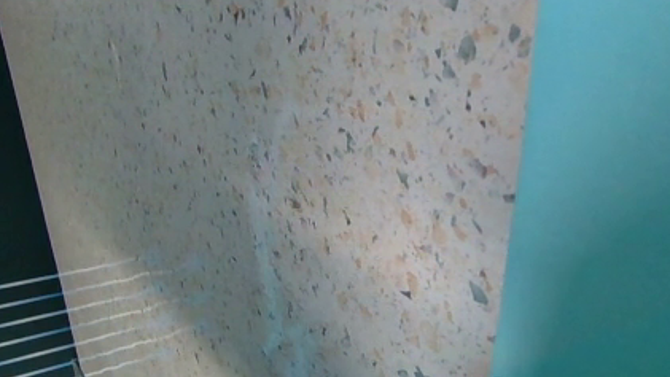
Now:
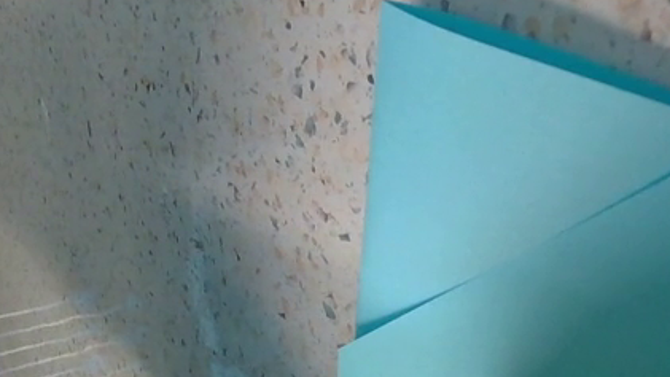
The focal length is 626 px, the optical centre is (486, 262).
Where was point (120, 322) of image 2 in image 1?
[197, 287]
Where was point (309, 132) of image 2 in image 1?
[465, 57]
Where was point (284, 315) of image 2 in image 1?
[409, 294]
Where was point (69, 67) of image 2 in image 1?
[141, 1]
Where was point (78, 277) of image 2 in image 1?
[151, 237]
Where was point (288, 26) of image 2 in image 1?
out of view
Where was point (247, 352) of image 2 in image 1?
[355, 334]
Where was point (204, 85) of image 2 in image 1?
[310, 5]
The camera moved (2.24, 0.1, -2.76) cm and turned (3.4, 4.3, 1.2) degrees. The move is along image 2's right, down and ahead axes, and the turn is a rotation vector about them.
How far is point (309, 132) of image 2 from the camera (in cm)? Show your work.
Same point in image 1: (465, 57)
Lens distortion: small
Corrected for the turn = (465, 57) rotated by (-3.4, -4.3, -1.2) degrees = (415, 97)
Parallax in x = 415 - 309 = 106 px
Pixels from centre = 415 - 486 = -71 px
Depth = (focal length * move right - pixels from centre * move ahead) / parallax = (626 * 2.24 - (-71) * (-2.76)) / 106 = (1402.24 - 195.96) / 106 = 1206.28 / 106 = 11.4 cm
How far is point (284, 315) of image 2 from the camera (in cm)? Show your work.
Same point in image 1: (409, 294)
Lens distortion: small
Corrected for the turn = (409, 294) rotated by (-3.4, -4.3, -1.2) degrees = (361, 334)
Parallax in x = 361 - 284 = 77 px
Pixels from centre = 361 - 486 = -125 px
Depth = (focal length * move right - pixels from centre * move ahead) / parallax = (626 * 2.24 - (-125) * (-2.76)) / 77 = (1402.24 - 345) / 77 = 1057.24 / 77 = 13.7 cm
